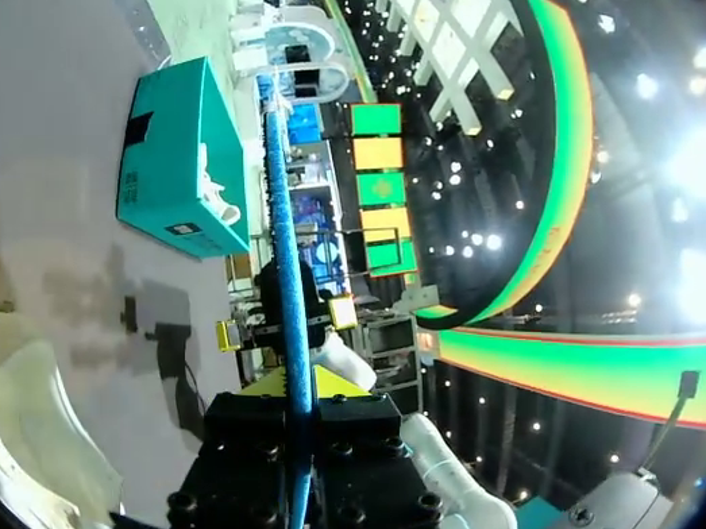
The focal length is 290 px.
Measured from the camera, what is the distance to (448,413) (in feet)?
20.133

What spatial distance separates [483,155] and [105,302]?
5.878 m

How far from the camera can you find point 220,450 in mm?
62

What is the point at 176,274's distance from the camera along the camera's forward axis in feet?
1.658

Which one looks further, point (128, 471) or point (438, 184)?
point (438, 184)

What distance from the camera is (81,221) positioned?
0.730 ft

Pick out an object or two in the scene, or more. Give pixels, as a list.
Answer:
- insole [286, 239]
- shoe [215, 199]

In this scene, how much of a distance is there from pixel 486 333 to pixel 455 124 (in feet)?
14.257

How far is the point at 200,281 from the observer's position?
25.35 inches

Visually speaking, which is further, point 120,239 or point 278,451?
point 120,239

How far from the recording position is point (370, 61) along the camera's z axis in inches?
277.59

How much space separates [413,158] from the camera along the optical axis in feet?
23.159

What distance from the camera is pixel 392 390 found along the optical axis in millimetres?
2253

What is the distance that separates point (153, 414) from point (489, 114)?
5965mm

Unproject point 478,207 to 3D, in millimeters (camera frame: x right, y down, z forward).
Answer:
(2536, -1123, 5256)

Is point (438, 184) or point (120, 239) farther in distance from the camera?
point (438, 184)

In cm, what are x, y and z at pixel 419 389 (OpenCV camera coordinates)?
(59.9, 107.4, 227.4)

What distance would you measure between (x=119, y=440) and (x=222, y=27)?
5.750 metres
